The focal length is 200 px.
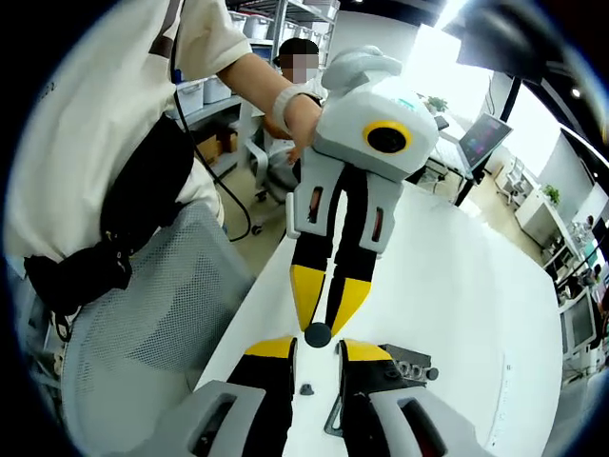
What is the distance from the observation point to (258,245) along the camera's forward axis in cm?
122.9

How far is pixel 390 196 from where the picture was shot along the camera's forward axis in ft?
0.48

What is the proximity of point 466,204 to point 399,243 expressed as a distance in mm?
2722

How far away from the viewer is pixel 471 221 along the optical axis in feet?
1.71

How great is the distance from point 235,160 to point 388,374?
1831 millimetres

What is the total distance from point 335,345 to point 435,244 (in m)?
0.34

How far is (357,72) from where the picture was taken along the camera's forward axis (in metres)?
0.09

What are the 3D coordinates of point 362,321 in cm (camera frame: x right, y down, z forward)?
(7.5, 12.3, 29.3)

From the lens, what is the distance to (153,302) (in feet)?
0.60

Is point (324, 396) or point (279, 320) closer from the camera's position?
point (324, 396)

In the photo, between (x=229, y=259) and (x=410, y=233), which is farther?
(x=410, y=233)

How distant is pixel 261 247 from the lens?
1.22m

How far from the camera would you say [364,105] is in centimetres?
8.4

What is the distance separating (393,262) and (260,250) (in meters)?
0.97

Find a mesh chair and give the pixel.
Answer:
(143, 306)

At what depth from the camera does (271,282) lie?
1.032 feet

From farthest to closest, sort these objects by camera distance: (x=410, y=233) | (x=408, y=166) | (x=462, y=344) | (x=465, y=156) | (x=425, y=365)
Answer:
1. (x=465, y=156)
2. (x=410, y=233)
3. (x=462, y=344)
4. (x=425, y=365)
5. (x=408, y=166)

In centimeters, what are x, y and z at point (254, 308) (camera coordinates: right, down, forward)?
(-8.9, 10.0, 28.3)
